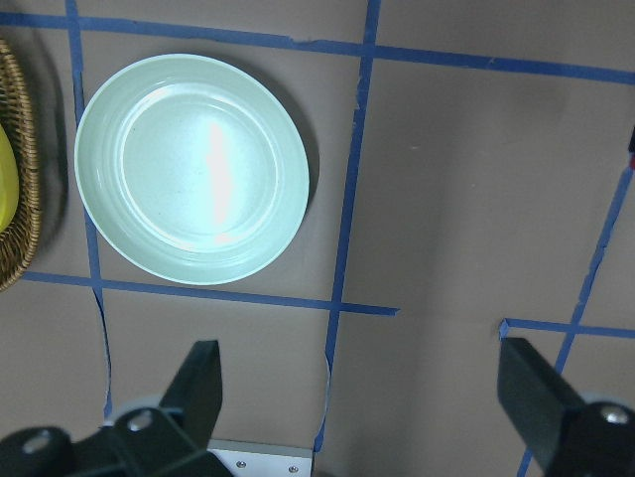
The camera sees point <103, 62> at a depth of 379 millimetres.
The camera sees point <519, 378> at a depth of 130 millimetres.
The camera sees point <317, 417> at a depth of 513 millimetres.
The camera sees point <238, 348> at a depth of 481 millimetres.
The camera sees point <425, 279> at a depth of 445 millimetres.
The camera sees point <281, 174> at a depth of 397 millimetres.
